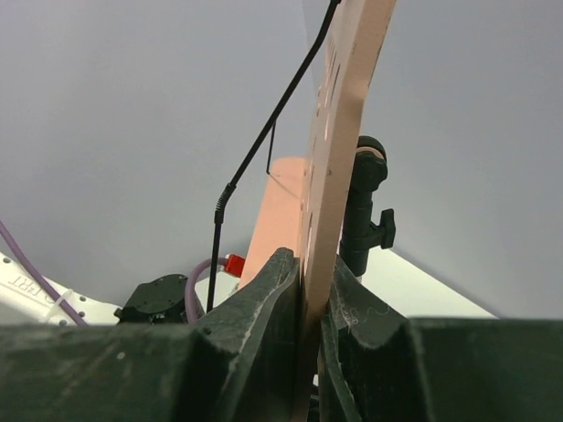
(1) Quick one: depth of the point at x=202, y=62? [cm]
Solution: 82.9 cm
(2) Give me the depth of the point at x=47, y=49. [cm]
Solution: 69.7 cm
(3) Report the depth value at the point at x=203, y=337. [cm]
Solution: 4.1 cm
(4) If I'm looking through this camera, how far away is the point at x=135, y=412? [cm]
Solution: 3.1 cm
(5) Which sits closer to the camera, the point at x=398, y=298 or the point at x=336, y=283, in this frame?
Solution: The point at x=336, y=283
